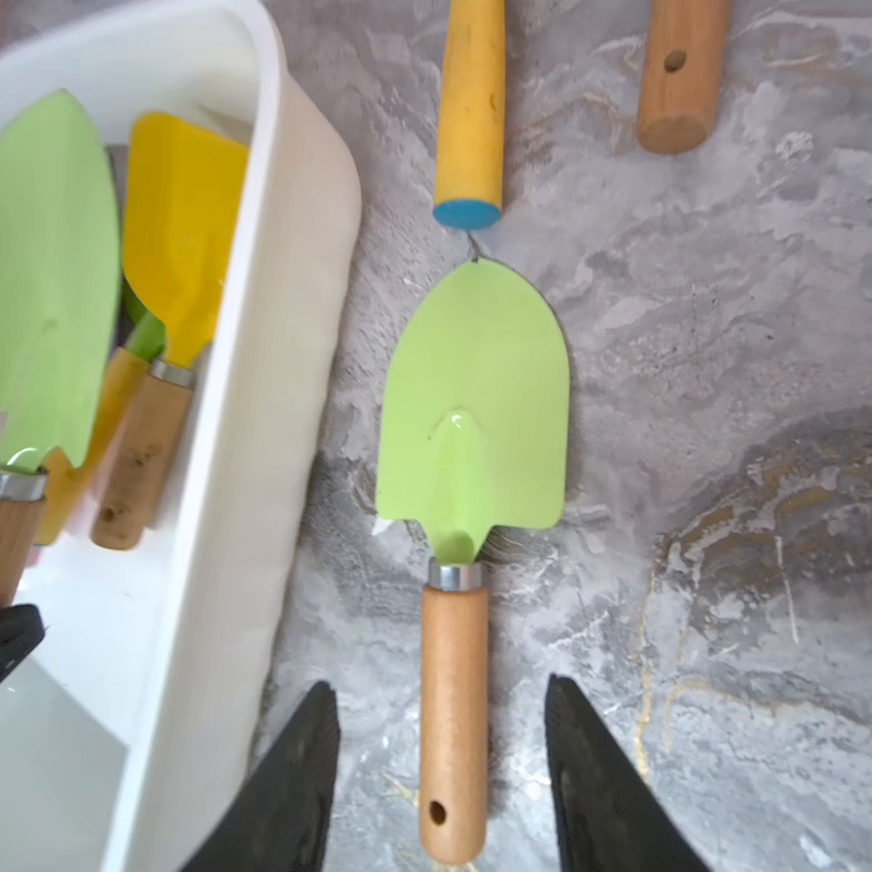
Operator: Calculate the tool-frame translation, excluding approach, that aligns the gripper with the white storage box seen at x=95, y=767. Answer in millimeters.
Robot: Left: 183 mm, down: 169 mm.
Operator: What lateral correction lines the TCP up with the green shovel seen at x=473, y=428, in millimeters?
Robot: Right: 7 mm.
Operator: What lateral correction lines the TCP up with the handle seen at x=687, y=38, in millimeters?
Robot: Right: 68 mm.
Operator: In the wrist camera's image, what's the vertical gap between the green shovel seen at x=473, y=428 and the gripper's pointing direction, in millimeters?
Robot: Up: 12 mm.
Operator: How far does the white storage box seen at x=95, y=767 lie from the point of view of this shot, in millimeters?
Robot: Approx. 251 mm.
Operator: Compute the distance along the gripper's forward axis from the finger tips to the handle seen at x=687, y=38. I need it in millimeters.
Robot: Approx. 112 mm.
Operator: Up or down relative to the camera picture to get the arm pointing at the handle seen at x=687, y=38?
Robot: Up.
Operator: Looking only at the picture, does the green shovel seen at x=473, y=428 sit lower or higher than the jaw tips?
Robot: Higher.
